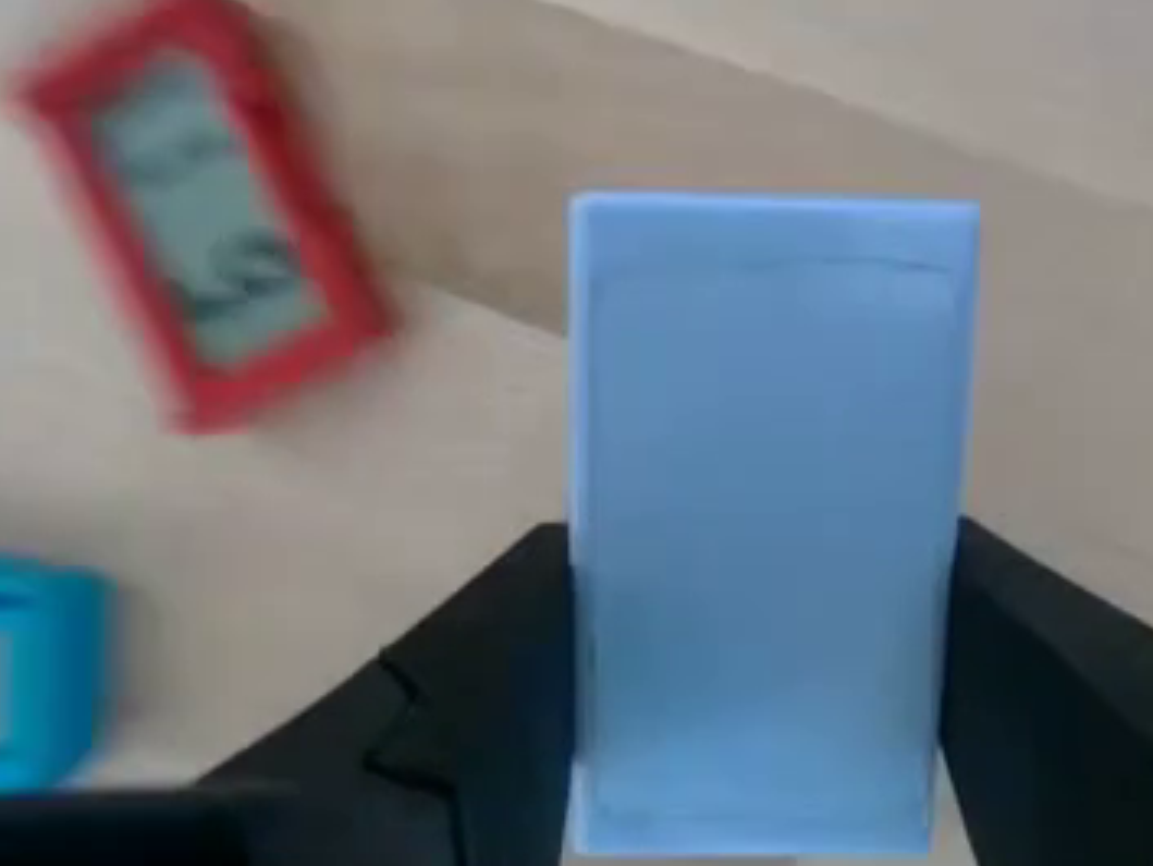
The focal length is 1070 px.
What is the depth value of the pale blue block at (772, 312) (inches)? 3.5
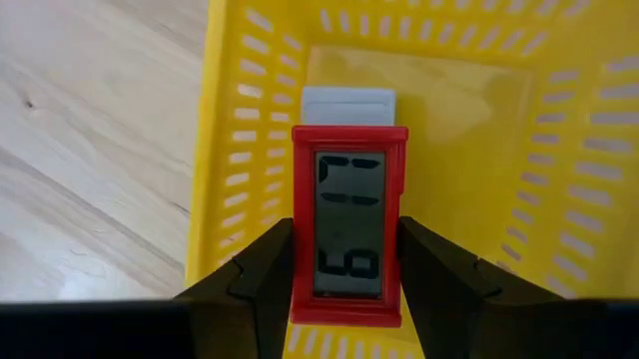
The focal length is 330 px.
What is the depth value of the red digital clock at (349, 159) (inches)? 3.9
